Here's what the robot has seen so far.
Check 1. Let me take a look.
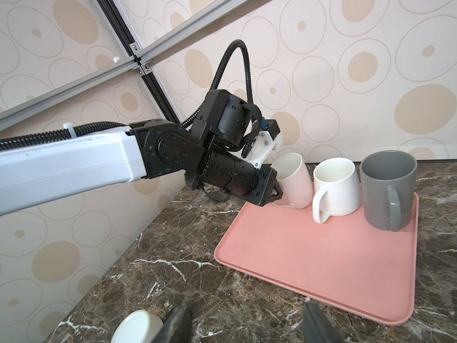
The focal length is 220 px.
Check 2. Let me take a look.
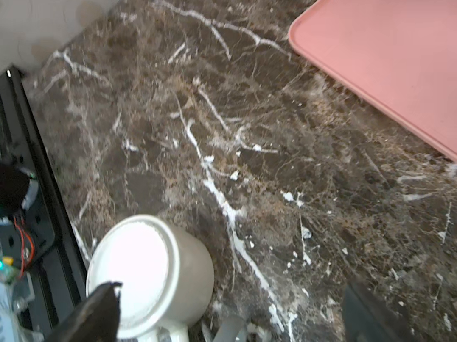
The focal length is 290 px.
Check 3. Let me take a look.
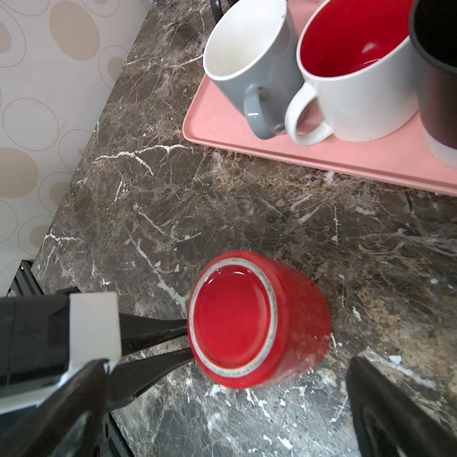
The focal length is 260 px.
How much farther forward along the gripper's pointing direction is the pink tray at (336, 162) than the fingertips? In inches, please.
7.1 inches
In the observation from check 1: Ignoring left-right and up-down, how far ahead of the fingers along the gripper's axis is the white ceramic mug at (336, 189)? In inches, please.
12.3 inches
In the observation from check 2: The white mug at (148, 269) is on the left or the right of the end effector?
left
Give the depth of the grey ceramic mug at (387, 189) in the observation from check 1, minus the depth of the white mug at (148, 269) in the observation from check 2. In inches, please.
5.0 inches
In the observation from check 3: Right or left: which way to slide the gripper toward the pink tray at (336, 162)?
right
